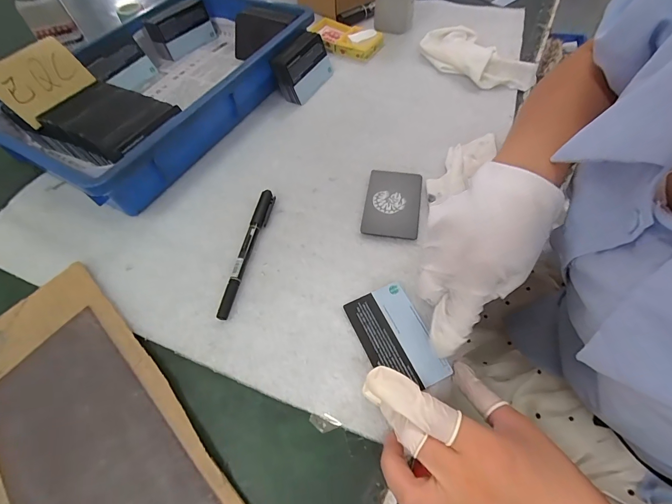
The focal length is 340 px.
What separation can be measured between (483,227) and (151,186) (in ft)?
1.059

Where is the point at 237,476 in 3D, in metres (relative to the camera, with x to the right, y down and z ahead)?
(-0.067, 0.153, 0.230)

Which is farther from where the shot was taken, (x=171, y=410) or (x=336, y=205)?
(x=336, y=205)

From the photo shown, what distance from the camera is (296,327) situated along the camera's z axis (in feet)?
0.924

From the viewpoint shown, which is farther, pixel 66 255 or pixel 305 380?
pixel 66 255

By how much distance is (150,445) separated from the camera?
9.23 inches

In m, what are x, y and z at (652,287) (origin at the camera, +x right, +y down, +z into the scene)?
(0.156, 0.018, 0.166)

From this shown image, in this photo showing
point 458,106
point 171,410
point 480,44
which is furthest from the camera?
point 480,44

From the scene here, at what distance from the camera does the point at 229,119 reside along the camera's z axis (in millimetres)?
411

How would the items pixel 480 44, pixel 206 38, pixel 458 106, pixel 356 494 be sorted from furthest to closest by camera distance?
1. pixel 206 38
2. pixel 480 44
3. pixel 458 106
4. pixel 356 494

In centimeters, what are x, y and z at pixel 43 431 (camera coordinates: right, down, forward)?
(-21.0, 12.9, 24.2)

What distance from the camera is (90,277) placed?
1.017 ft

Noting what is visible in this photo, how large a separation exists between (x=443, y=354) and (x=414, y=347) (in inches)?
0.87

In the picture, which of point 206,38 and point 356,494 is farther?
point 206,38

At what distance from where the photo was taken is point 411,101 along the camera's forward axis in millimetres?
439

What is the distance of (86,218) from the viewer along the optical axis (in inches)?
13.75

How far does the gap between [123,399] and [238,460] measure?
0.321 ft

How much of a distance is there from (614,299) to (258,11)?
52.3 cm

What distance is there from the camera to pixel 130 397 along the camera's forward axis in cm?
25.2

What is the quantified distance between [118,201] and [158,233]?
0.048 m

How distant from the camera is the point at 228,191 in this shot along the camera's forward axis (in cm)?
36.9

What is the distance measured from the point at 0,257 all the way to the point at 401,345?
0.401m

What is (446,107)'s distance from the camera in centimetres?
42.2
